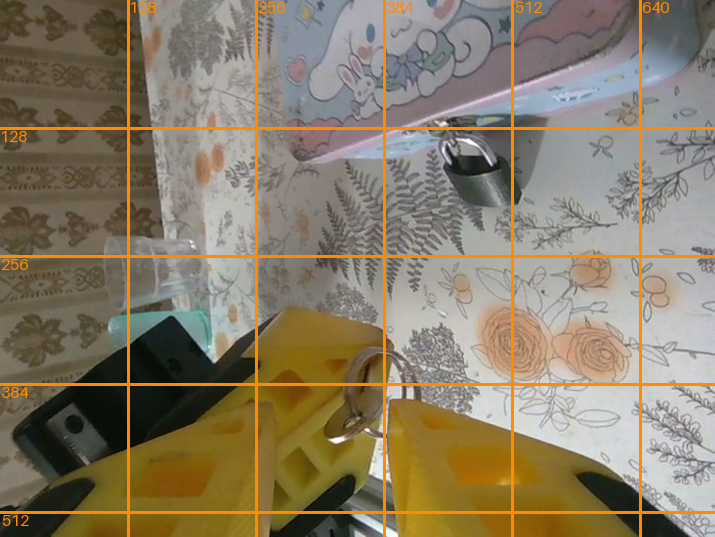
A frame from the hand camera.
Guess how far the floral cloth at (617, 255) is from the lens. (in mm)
approximately 209 mm

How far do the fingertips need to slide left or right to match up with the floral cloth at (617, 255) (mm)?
128 mm right

